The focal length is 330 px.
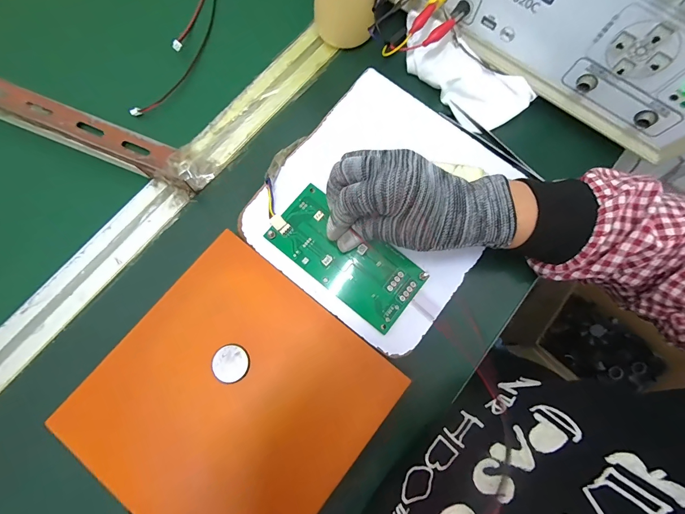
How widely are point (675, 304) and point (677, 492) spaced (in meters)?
0.148

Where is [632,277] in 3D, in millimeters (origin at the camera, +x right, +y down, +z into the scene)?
(237, 17, 267)

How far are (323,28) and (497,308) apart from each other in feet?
1.083

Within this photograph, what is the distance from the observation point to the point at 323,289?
280 millimetres

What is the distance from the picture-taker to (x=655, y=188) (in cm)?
24.5

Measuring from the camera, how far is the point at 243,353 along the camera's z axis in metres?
0.262

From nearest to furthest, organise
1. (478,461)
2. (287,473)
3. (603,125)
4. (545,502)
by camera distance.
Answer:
(545,502)
(478,461)
(287,473)
(603,125)

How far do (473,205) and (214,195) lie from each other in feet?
0.790

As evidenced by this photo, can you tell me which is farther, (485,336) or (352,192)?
(485,336)

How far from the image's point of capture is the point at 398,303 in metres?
0.278

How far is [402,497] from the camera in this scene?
221 millimetres

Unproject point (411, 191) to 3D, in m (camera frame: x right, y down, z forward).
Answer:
(0.046, -0.043, 0.215)

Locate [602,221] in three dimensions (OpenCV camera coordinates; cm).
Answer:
(19.2, -2.6, 24.1)

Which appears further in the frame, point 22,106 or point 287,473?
point 22,106

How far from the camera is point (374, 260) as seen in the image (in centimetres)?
28.5

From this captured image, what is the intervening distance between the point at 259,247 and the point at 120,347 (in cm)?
12.9

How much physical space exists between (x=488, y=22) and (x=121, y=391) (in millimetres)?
444

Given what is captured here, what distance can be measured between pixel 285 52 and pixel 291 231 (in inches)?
8.22

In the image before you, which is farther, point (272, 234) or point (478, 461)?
point (272, 234)

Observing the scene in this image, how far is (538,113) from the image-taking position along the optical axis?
1.074ft

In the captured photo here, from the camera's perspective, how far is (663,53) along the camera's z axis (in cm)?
24.7

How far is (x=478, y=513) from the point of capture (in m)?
0.184

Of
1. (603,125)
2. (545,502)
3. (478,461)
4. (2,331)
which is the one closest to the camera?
(545,502)
